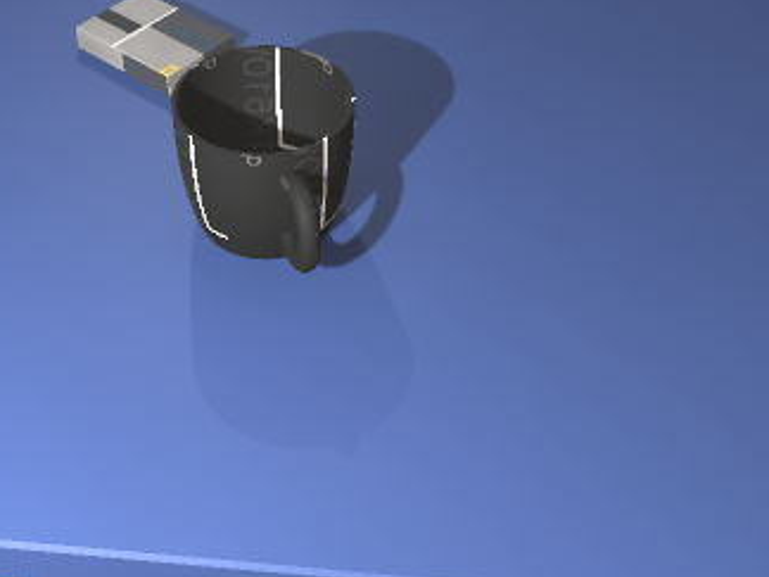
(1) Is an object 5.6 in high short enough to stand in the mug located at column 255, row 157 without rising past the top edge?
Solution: No.
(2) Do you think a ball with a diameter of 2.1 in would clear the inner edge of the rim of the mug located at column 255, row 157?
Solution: Yes.
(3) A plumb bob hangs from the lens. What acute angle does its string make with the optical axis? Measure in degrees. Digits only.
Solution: 43
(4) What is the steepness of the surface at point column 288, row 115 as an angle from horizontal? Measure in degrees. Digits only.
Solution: 84
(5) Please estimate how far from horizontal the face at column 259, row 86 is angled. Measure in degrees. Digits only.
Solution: 88
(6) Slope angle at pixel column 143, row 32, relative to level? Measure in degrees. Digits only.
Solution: 0
